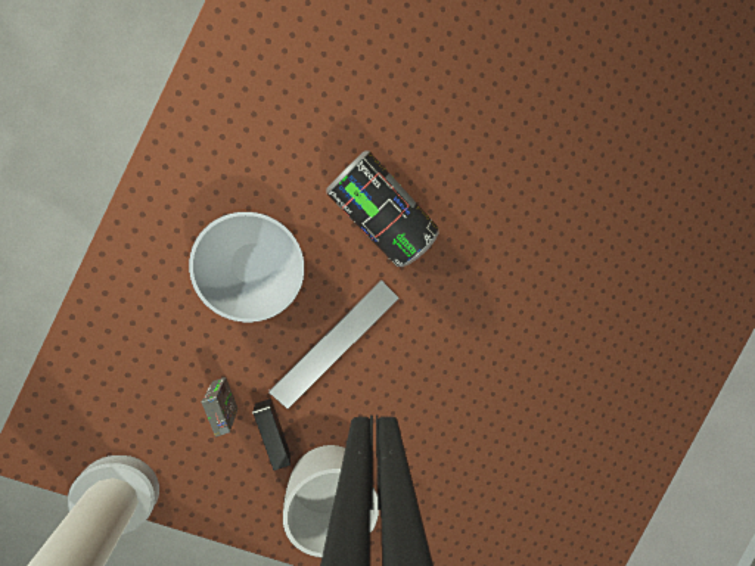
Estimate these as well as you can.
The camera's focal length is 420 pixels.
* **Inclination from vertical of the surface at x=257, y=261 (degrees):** 90°
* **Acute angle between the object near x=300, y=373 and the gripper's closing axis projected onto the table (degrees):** 43°
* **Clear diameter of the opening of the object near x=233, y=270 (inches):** 4.3 in
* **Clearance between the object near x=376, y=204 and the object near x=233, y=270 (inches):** 2.3 in
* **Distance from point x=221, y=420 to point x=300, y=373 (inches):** 4.0 in
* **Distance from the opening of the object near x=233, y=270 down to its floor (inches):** 1.8 in
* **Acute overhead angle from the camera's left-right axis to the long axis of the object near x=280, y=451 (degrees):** 74°
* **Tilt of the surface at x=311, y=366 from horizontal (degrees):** 0°
